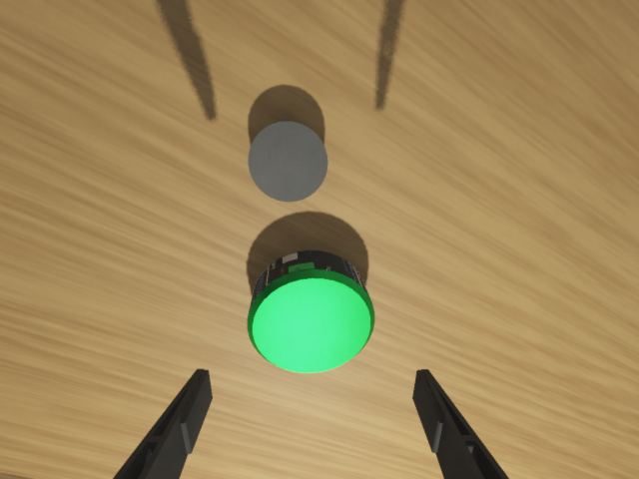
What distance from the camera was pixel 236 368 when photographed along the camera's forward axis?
249mm

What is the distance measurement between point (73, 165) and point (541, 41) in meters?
0.280

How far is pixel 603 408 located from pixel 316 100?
16.64 inches

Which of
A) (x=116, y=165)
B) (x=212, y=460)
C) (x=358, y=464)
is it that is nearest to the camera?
(x=116, y=165)

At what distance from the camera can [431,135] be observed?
0.612ft

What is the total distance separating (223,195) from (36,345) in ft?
0.613

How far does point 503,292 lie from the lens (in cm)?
24.2

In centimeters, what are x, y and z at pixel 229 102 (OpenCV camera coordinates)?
(-5.1, -7.8, 16.9)

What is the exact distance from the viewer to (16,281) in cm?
20.1

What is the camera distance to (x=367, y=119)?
0.588 ft

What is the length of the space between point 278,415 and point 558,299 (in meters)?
0.264

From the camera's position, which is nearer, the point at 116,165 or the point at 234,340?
the point at 116,165

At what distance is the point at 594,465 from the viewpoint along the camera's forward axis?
1.181 ft

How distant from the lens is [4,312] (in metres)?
0.209

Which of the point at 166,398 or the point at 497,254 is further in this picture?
the point at 166,398

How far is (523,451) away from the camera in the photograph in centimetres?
33.5

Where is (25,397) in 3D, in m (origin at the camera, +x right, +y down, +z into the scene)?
(-0.237, 0.128, 0.241)
